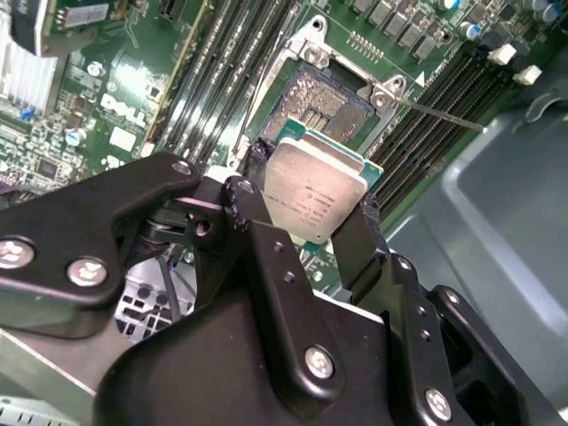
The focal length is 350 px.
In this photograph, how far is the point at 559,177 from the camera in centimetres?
16.3

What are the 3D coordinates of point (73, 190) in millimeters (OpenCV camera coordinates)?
(-46, -5, 76)

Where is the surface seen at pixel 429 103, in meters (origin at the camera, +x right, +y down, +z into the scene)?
(0.085, -0.063, 0.204)

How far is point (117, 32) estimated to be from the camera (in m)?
0.184

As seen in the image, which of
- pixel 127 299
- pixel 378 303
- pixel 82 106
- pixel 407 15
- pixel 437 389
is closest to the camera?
pixel 437 389

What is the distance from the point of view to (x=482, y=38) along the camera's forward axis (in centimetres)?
17.4

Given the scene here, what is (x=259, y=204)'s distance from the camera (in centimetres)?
10.8

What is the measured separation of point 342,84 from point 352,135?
0.103 ft

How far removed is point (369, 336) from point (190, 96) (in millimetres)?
166

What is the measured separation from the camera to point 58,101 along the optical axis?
20.3cm

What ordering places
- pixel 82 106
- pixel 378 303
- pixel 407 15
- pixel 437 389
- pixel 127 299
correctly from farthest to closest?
pixel 127 299 → pixel 82 106 → pixel 407 15 → pixel 378 303 → pixel 437 389

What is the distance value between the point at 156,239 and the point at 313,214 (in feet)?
0.235

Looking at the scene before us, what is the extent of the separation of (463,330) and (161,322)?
25.2 centimetres

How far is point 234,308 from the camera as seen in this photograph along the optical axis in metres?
0.073

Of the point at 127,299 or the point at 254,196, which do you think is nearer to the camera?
the point at 254,196

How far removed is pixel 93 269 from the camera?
0.203 feet

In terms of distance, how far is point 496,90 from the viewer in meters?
0.198

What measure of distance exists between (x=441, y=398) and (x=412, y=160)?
0.570ft

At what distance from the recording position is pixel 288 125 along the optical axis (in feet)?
0.438

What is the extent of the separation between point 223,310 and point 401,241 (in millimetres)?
192

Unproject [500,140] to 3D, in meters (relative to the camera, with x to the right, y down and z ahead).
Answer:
(0.128, -0.042, 0.205)

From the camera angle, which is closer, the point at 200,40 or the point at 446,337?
the point at 446,337
